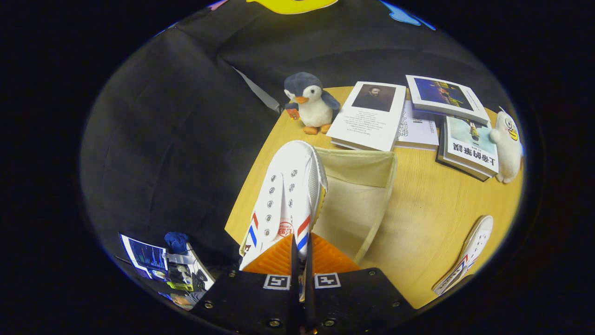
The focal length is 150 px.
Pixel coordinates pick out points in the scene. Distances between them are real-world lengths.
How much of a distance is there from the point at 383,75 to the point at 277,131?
1.800 ft

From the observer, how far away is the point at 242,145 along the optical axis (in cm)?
95.2

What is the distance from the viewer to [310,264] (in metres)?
0.084

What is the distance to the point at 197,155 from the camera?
2.492 ft

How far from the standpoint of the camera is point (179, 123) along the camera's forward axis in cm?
61.2

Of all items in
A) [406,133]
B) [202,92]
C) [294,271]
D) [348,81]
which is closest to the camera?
[294,271]

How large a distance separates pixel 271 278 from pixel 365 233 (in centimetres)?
29.4

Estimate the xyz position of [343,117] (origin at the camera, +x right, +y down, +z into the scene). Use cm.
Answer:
(11.3, -17.2, 37.7)

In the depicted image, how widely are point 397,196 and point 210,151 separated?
960 mm

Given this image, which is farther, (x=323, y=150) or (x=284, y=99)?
(x=284, y=99)

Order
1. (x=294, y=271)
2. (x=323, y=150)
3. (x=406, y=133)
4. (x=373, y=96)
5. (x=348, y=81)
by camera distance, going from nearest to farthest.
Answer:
(x=294, y=271) → (x=323, y=150) → (x=406, y=133) → (x=373, y=96) → (x=348, y=81)

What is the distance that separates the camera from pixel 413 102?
0.832 ft

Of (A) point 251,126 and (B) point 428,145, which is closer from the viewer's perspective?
(B) point 428,145

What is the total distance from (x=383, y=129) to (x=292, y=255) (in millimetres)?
341

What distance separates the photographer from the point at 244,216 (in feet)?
1.821

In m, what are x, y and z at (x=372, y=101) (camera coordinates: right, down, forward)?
(0.196, -0.230, 0.350)

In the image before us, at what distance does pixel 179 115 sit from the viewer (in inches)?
23.21

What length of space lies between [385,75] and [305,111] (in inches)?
16.09

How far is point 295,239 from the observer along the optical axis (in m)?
0.121

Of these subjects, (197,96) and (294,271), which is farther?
(197,96)

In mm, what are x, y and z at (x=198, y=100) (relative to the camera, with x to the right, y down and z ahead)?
(-602, -486, 638)

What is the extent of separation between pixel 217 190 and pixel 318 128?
0.805 m

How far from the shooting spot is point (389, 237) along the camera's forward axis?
0.856ft
